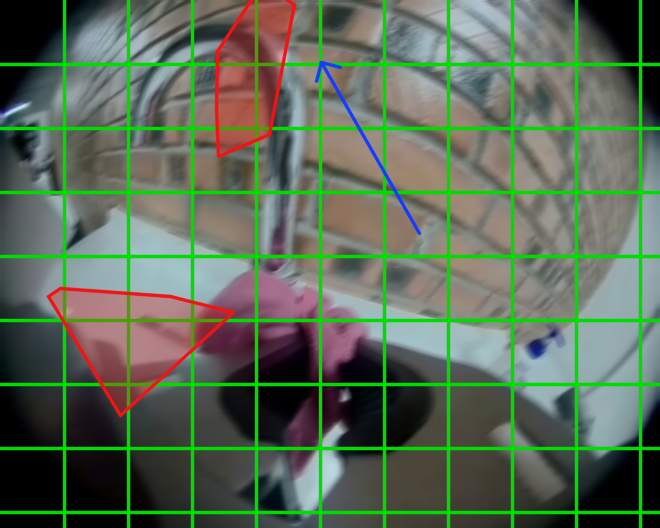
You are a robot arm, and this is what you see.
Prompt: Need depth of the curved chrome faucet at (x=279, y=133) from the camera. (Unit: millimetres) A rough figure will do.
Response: approximately 61 mm

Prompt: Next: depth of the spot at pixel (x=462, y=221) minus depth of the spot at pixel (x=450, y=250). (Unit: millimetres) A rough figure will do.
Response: approximately -22 mm

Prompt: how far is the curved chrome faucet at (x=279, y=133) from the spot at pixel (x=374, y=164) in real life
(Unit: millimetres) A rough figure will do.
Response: approximately 94 mm

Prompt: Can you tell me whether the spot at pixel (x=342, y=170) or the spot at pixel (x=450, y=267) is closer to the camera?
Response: the spot at pixel (x=342, y=170)

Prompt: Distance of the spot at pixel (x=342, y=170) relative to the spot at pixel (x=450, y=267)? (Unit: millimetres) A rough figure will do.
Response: approximately 176 mm

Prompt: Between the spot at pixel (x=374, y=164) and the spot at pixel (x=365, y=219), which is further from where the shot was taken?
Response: the spot at pixel (x=365, y=219)

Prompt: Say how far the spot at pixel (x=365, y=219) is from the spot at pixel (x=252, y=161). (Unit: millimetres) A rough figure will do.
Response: approximately 132 mm

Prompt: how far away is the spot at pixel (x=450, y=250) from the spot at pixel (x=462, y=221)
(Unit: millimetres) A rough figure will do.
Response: approximately 38 mm

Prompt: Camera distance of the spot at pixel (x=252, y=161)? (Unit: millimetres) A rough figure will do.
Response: approximately 132 mm

